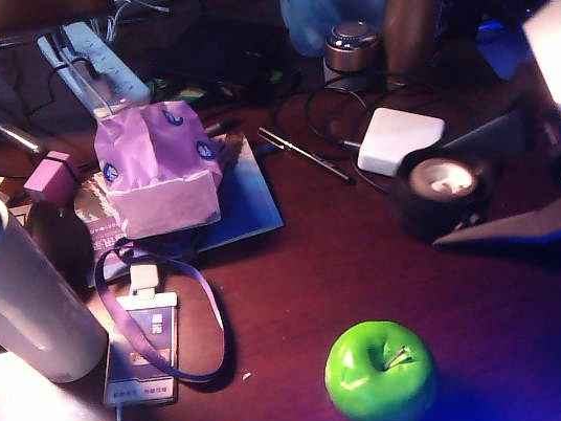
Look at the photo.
**In a horizontally flipped copy of this photo, is the apple to the right or left of the purple lanyard?**
left

**With y measured upward from the image's bottom edge, is the y of the purple lanyard greater than the y of the apple?**
yes

**Turning the picture 90 degrees clockwise into portrait, which half would hold the apple, the bottom or top?**
bottom

**Once the photo is flipped top to bottom, which side of the frame holds the purple lanyard, left or right?**
left

